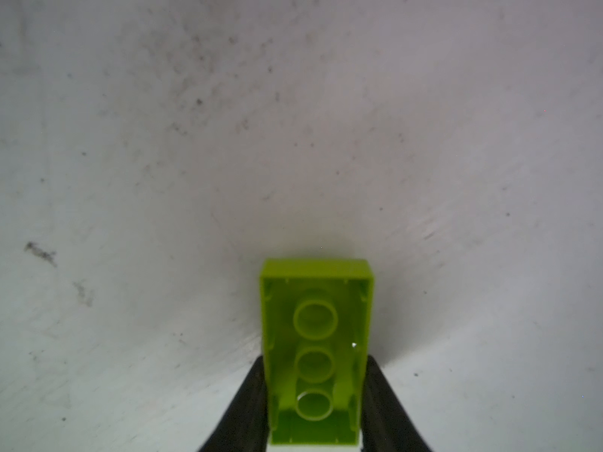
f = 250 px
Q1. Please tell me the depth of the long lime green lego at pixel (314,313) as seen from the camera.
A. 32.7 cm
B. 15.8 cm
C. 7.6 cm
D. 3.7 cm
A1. C

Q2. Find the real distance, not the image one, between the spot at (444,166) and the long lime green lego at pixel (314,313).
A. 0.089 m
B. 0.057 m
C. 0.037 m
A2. B

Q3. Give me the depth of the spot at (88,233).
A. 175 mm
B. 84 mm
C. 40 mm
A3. B

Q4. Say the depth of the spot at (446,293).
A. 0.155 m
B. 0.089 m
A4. B

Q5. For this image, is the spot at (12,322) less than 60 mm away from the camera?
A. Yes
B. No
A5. B

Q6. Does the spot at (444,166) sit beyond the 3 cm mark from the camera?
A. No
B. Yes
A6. B

